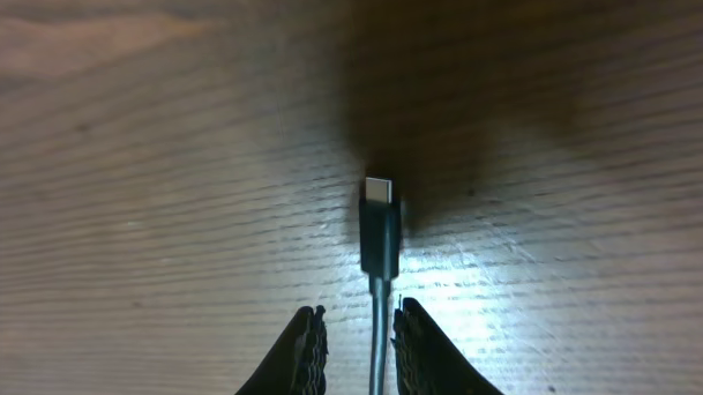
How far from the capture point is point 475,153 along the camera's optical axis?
97mm

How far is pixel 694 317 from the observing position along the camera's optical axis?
0.100m

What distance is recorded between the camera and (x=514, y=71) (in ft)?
0.292

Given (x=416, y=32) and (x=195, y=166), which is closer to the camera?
(x=416, y=32)

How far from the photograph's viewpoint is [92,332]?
0.512 ft

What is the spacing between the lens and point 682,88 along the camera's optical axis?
83mm

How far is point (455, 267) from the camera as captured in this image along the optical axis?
11.0cm

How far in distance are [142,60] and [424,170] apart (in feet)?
0.284

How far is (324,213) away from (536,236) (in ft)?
0.194

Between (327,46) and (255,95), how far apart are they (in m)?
0.024

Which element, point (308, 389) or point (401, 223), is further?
point (401, 223)

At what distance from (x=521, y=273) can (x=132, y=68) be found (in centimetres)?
12.7

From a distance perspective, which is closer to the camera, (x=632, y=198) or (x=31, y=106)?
(x=632, y=198)

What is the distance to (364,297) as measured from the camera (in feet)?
0.396

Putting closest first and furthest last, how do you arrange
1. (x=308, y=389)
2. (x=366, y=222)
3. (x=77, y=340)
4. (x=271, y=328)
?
(x=308, y=389) → (x=366, y=222) → (x=271, y=328) → (x=77, y=340)

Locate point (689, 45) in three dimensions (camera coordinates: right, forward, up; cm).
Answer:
(7.2, 8.0, 3.2)

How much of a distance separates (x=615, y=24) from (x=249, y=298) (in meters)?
0.128

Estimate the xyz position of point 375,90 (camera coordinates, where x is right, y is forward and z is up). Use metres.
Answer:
(0.006, 0.097, 0.028)

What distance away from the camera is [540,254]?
0.339 feet

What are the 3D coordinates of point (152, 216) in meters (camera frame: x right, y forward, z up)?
(-0.068, 0.127, -0.007)

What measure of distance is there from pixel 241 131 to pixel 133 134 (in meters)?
0.038

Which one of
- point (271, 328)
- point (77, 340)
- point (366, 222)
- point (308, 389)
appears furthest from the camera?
point (77, 340)

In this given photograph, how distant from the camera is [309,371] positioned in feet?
0.274
